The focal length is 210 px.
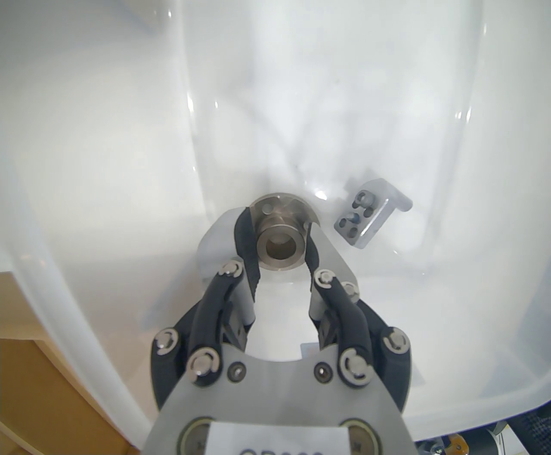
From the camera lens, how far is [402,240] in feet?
0.51

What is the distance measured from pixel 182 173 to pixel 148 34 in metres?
0.07

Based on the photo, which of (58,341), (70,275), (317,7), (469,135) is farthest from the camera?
(58,341)

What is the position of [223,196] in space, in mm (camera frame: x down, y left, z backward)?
(-22, 33, -136)

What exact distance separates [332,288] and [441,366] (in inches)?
10.03

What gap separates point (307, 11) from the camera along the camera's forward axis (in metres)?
0.10

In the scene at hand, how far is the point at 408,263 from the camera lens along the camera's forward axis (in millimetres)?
161

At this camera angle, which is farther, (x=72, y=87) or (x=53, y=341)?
(x=53, y=341)

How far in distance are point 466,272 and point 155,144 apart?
259 millimetres

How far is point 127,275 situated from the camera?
155 millimetres

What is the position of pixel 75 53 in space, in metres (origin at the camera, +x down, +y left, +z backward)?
(-0.097, 0.110, -0.101)

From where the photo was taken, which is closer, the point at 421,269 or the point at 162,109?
the point at 162,109

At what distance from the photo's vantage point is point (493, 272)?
0.565ft

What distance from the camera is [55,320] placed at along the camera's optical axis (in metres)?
0.17

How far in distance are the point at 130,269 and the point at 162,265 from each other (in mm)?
25

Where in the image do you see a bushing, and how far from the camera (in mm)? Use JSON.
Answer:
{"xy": [279, 245], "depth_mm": 134}

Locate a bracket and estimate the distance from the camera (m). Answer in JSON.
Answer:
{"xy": [369, 213], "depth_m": 0.129}

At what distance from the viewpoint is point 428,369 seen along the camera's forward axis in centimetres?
22.1

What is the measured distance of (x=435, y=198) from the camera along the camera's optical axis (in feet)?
0.47
